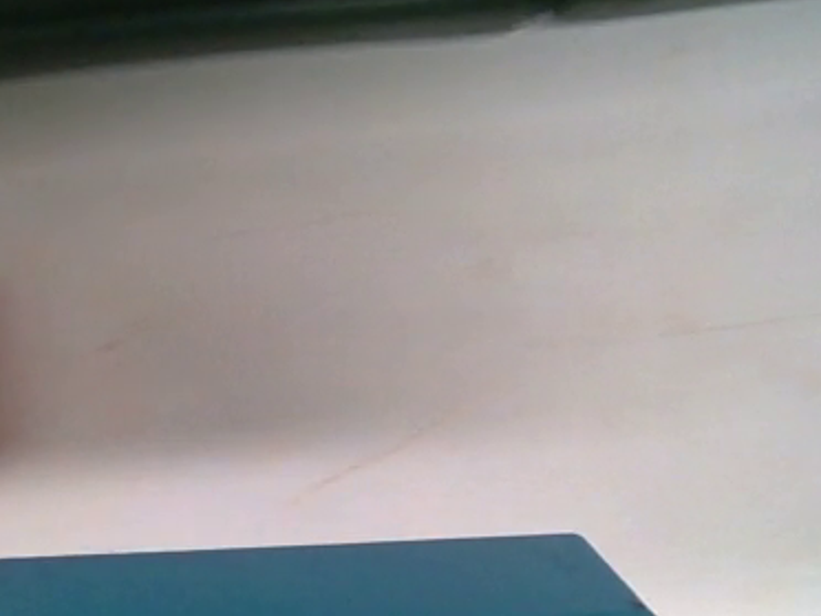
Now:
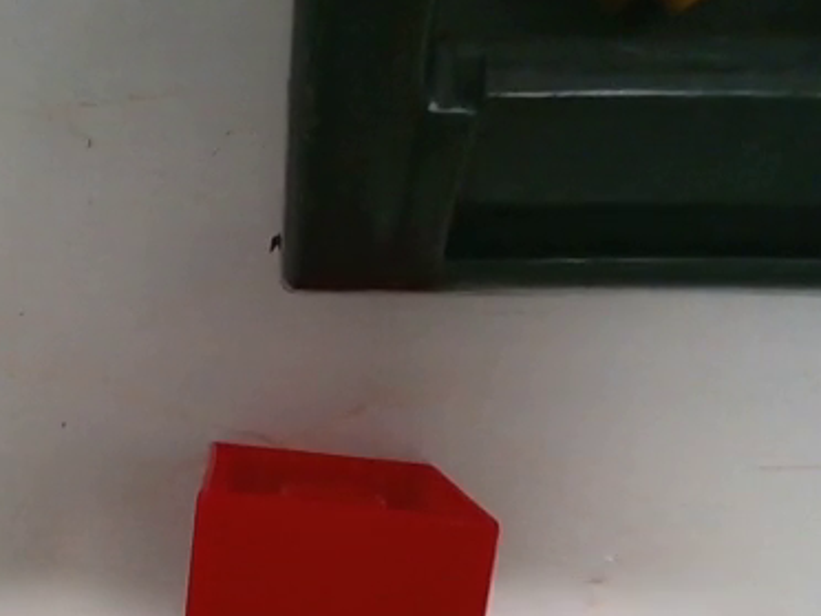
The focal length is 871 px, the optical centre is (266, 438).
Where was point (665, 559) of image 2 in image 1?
[163, 318]
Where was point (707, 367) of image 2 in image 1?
[161, 161]
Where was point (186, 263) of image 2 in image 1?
out of view
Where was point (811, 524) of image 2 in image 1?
[275, 274]
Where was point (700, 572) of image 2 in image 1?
[195, 326]
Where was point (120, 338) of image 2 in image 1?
out of view
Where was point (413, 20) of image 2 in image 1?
out of view
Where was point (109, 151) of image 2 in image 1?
out of view
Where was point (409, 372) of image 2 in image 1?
out of view
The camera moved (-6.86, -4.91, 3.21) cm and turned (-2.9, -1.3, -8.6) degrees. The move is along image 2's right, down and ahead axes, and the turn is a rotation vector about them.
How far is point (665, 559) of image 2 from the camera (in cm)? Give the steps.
Match in image 1: (163, 318)
Lens distortion: small
Corrected for the turn = (163, 318) rotated by (2.9, 1.3, 8.6) degrees = (205, 260)
Disparity in x = 205 - 665 = -460 px
Pixels from centre = 205 - 266 = -61 px
Depth = (focal length · move right - pixels from centre · move ahead) / disparity = (871 · (-6.86) - (-61) · 3.21) / (-460) = (-5975.06 - (-195.81)) / (-460) = -5779.25 / (-460) = 12.6 cm
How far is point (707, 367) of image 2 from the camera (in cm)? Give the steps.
Match in image 1: (161, 161)
Lens distortion: small
Corrected for the turn = (161, 161) rotated by (2.9, 1.3, 8.6) degrees = (226, 101)
Disparity in x = 226 - 707 = -481 px
Pixels from centre = 226 - 266 = -40 px
Depth = (focal length · move right - pixels from centre · move ahead) / disparity = (871 · (-6.86) - (-40) · 3.21) / (-481) = (-5975.06 - (-128.4)) / (-481) = -5846.66 / (-481) = 12.2 cm
